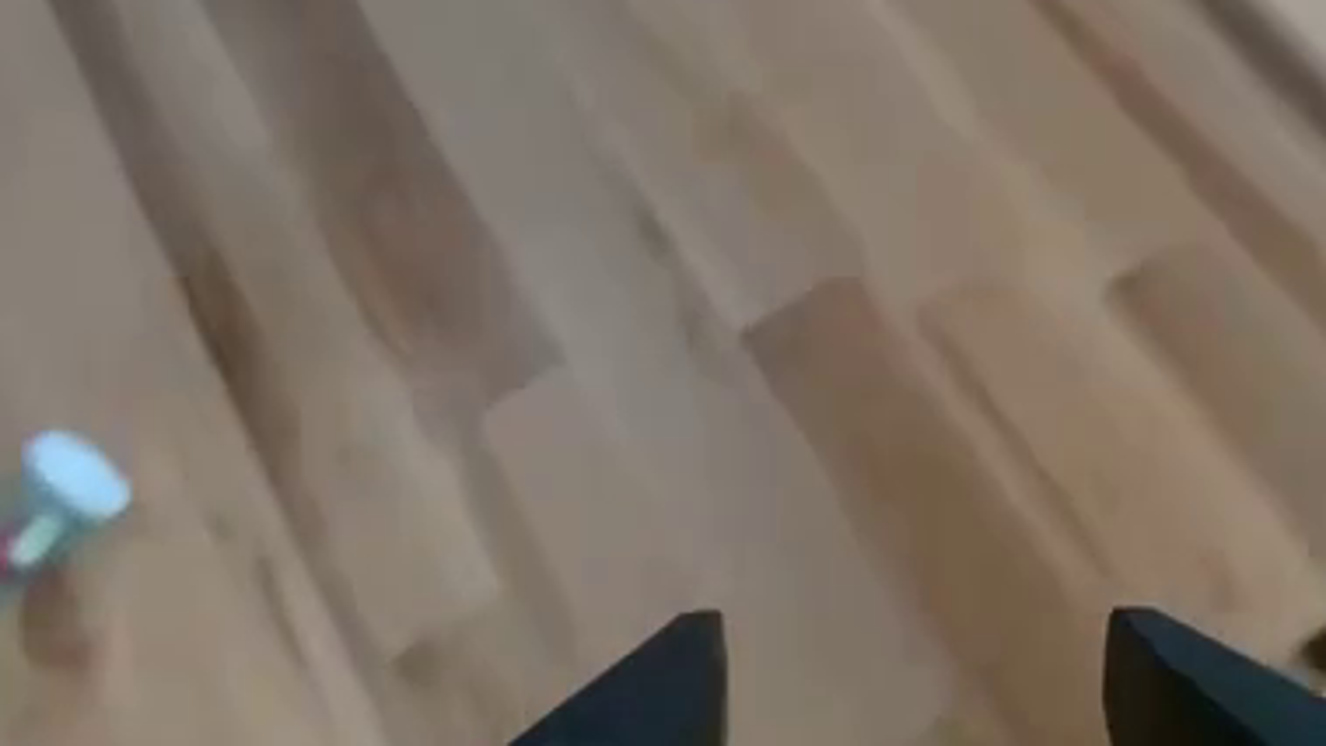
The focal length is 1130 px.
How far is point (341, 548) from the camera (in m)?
0.302
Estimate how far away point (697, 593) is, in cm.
29.4
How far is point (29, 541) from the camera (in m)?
0.298
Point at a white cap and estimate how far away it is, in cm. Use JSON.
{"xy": [71, 464], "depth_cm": 29.3}
